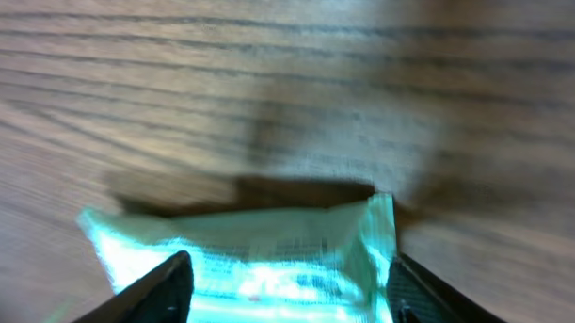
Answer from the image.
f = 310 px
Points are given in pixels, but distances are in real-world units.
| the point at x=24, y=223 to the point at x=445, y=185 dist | 235mm. |
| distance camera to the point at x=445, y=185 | 92mm. |
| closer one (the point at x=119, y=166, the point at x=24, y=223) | The point at x=119, y=166. |
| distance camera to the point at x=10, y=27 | 110mm. |
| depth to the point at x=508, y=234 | 94mm. |
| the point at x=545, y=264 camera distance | 95mm. |
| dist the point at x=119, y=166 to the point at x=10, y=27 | 62mm. |
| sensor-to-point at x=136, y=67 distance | 103mm. |
